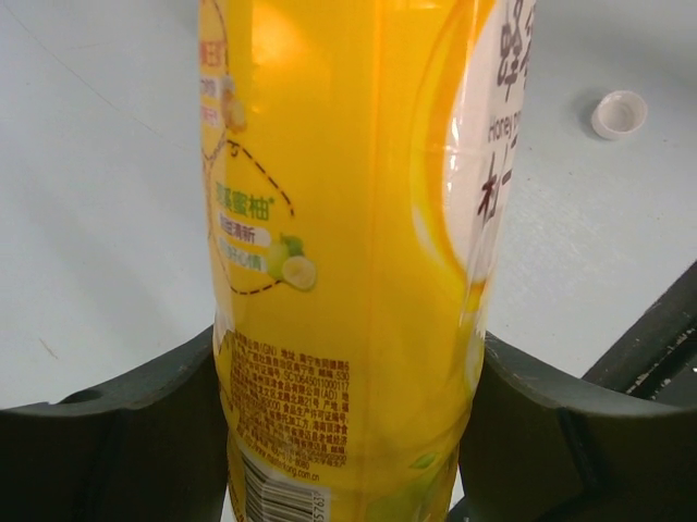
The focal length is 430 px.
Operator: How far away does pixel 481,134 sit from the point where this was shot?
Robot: About 6.5 cm from the camera.
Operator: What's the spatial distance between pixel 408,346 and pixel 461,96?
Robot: approx 4.1 cm
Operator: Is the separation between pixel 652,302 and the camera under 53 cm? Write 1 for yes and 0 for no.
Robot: 1
